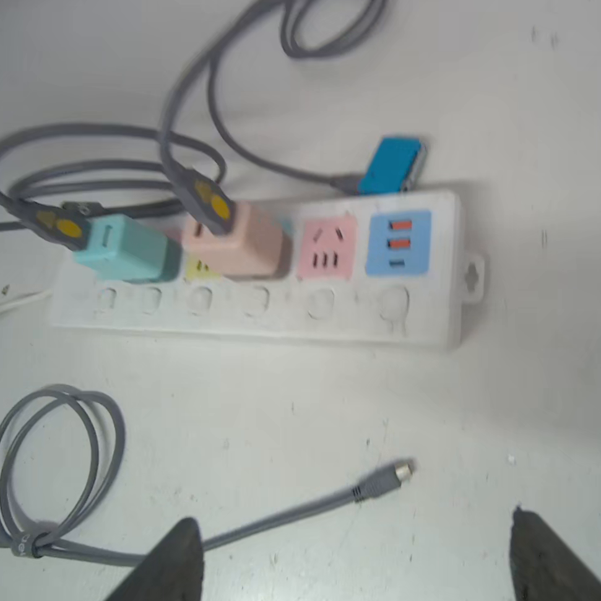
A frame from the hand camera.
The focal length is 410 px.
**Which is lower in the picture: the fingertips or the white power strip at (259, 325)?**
the fingertips

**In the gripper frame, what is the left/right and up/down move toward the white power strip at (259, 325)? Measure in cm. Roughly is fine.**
5 cm left, 4 cm down

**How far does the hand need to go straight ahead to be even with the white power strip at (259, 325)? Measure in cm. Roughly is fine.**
15 cm

